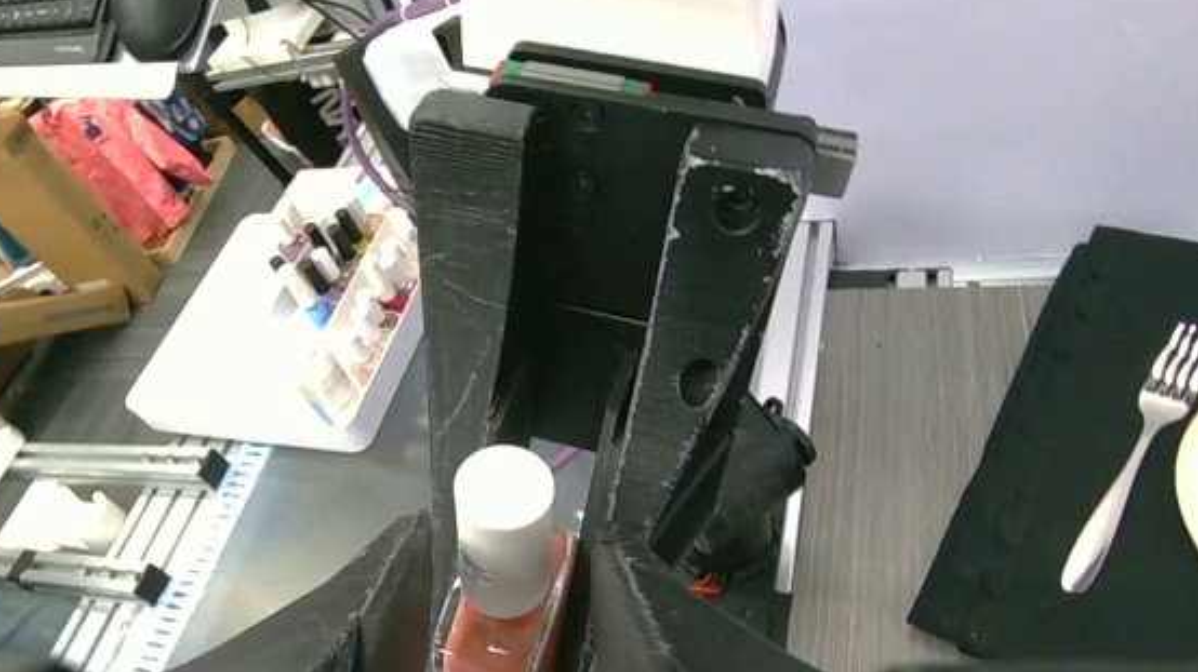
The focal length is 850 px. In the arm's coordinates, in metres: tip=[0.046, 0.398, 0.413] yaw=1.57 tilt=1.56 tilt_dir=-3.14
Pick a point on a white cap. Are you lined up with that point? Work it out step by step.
White cap: at (504, 482)
Where the gripper would land if lowered straight down: (508, 535)
Error right in the picture ≈ 0.006 m
Error up in the picture ≈ -0.005 m (measured parallel to the ground, though from here the point appears above the landing spot)
Picture right, in the arm's axes = (cos(yaw), sin(yaw)) = (cos(1.57), sin(1.57)) = (0.001, 1.000)
Picture up, in the arm's axes = (-sin(yaw), cos(yaw)) = (-1.000, 0.001)
Move = error right × picture right + error up × picture up = 0.006 × (0.001, 1.000) + (-0.005) × (-1.000, 0.001) = (0.005, 0.006) m
New position = tip + move = (0.046, 0.398) + (0.005, 0.006) = (0.051, 0.404) m
Distance to move = √(0.005² + 0.006²) = 0.008 m
Lined up (within 0.02 m)? 0.008 < 0.02, so yes
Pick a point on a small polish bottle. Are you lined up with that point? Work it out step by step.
Small polish bottle: at (504, 608)
Where the gripper would land if lowered straight down: (508, 535)
Error right in the picture ≈ -0.002 m
Error up in the picture ≈ -0.012 m
Picture right, in the arm's axes = (cos(yaw), sin(yaw)) = (cos(1.57), sin(1.57)) = (0.001, 1.000)
Picture up, in the arm's axes = (-sin(yaw), cos(yaw)) = (-1.000, 0.001)
Move = error right × picture right + error up × picture up = -0.002 × (0.001, 1.000) + (-0.012) × (-1.000, 0.001) = (0.012, -0.002) m
New position = tip + move = (0.046, 0.398) + (0.012, -0.002) = (0.058, 0.396) m
Distance to move = √(0.012² + (-0.002)²) = 0.012 m
Lined up (within 0.02 m)? 0.012 < 0.02, so yes
